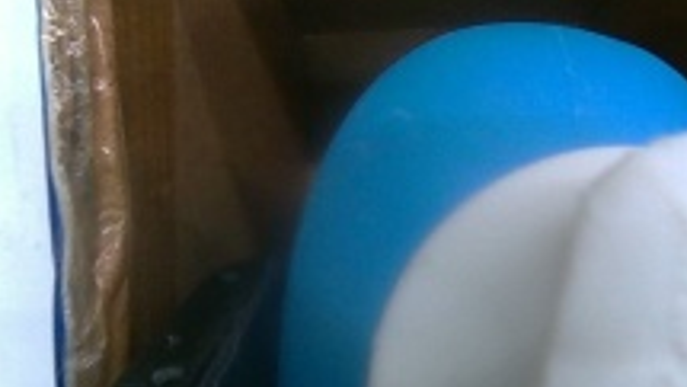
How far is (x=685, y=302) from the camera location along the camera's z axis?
54 mm

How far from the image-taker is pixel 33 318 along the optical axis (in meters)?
0.252

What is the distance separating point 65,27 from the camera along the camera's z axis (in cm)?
7.6

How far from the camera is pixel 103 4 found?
0.079 m

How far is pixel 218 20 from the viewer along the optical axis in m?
0.115

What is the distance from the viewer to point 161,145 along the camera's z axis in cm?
9.5

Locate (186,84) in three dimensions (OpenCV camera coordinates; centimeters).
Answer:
(-2.3, -1.6, 10.8)

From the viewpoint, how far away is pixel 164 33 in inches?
3.84

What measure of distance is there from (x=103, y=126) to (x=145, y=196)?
0.041ft

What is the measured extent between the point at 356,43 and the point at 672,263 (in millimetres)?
188

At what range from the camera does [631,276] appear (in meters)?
0.055

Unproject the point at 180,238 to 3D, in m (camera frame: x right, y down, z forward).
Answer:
(-0.020, 0.006, 0.087)

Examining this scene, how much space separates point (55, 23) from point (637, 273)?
0.204 ft

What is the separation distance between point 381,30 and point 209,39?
4.56 inches
